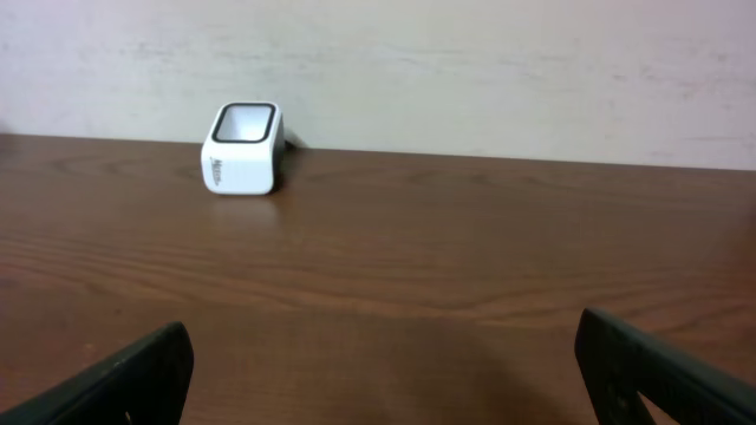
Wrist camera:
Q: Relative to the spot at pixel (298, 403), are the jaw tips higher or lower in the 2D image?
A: Higher
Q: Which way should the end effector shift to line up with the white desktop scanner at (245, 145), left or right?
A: Left
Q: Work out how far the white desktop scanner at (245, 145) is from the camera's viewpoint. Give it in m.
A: About 0.465 m
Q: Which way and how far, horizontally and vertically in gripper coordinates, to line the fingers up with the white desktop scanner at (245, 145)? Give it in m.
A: Left by 0.160 m and down by 0.050 m
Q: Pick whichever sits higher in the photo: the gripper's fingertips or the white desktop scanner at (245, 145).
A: The white desktop scanner at (245, 145)
